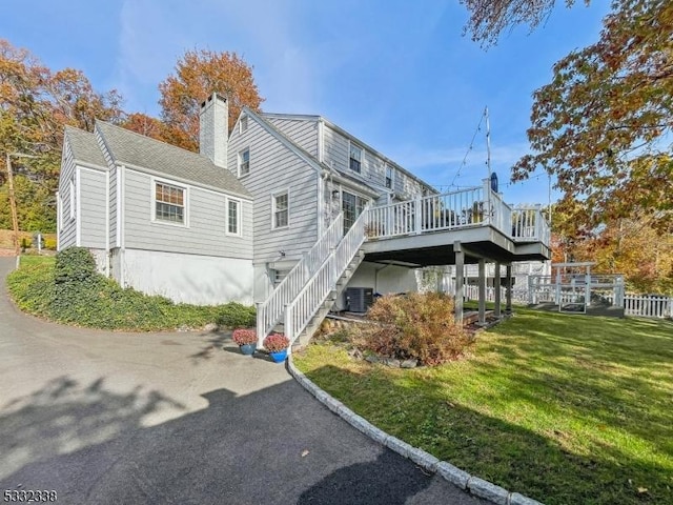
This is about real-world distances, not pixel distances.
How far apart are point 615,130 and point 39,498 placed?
9.44 metres

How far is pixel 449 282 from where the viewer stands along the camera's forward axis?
19.5m

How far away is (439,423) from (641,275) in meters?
22.2

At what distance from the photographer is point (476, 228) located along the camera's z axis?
24.5 feet

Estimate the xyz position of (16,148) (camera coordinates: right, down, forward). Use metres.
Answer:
(-21.11, -6.83, 21.64)

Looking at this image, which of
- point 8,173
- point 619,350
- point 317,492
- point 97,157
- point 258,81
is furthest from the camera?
point 258,81

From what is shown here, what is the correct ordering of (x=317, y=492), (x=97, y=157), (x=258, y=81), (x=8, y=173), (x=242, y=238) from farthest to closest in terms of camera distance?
1. (x=258, y=81)
2. (x=8, y=173)
3. (x=242, y=238)
4. (x=97, y=157)
5. (x=317, y=492)

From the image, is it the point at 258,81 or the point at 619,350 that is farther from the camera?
the point at 258,81

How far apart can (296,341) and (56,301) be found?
23.8 feet

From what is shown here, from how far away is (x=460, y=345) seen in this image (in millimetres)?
6062

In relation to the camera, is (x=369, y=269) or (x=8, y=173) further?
(x=8, y=173)

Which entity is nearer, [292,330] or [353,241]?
[292,330]

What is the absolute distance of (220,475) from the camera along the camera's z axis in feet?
9.64

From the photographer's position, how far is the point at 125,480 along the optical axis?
2.86 metres

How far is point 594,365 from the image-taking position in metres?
5.91

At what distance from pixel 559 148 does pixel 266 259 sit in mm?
9810

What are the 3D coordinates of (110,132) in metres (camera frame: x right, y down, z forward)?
(-8.03, -4.28, 11.68)

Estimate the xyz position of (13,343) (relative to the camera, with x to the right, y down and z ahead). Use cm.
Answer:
(-672, 189, 682)

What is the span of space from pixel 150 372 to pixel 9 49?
26889 millimetres

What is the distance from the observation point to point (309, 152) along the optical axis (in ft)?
40.0

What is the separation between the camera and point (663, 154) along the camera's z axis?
20.2ft

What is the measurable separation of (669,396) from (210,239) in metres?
12.2

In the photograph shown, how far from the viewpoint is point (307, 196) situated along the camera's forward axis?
11.3 meters
